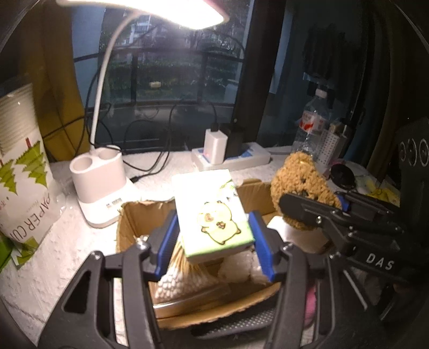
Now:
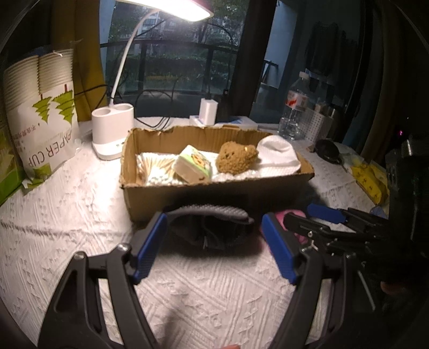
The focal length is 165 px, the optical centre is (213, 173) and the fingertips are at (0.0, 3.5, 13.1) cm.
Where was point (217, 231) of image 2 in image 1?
[249, 332]
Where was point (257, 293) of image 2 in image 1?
out of view
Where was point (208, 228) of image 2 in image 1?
[240, 333]
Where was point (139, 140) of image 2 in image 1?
[134, 214]
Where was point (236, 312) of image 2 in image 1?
out of view
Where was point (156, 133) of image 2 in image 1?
[156, 206]
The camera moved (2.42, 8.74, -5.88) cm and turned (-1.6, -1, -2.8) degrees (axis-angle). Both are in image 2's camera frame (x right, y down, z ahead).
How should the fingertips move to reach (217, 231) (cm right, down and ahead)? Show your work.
Match in image 1: (249, 332)
Lens distortion: too large to triangulate
Depth: about 16.1 cm
Right of the camera: about 0.4 cm
Down from the camera: about 6.0 cm
Offset = (right, down, depth) - fingertips = (0.4, 6.0, 16.1) - (0.0, 3.5, 13.1) = (0.4, 2.5, 3.0) cm
Between the fingers? no
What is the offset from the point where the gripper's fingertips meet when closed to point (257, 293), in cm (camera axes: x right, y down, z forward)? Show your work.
Match in image 1: out of view, so can't triangulate
Depth: about 13.2 cm
Right of the camera: about 4.5 cm
Down from the camera: about 12.3 cm
Offset = (right, down, depth) - fingertips = (4.5, 12.3, 13.2) - (0.0, 3.5, 13.1) = (4.5, 8.8, 0.1) cm
Between the fingers? no
